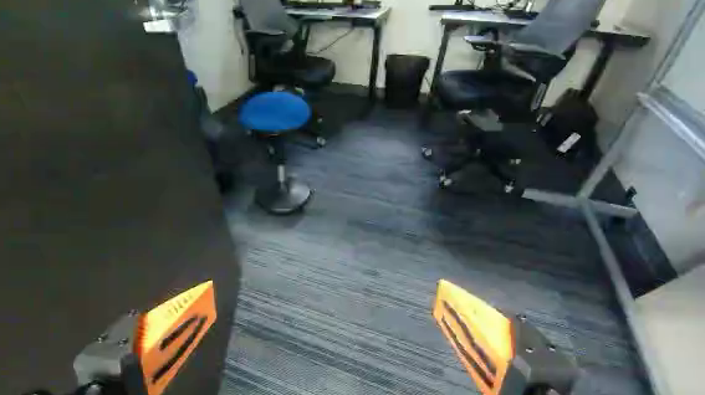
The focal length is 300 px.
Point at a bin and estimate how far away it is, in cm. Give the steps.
Position in the image: (407, 78)
Endpoints: (386, 80), (422, 82)
Span in the image = √((422 - 386)² + (82 - 80)²) = 36 px
Physical span ≈ 30.4 cm
Depth = focal length · physical span / span in the image = 300 · 30.4 / 36 = 253.3 cm
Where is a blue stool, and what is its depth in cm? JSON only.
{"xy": [274, 111], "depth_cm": 133.5}
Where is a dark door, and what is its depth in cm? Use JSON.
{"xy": [47, 183], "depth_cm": 36.4}
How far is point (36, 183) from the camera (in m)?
0.348
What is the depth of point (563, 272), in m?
1.314
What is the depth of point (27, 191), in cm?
33.8
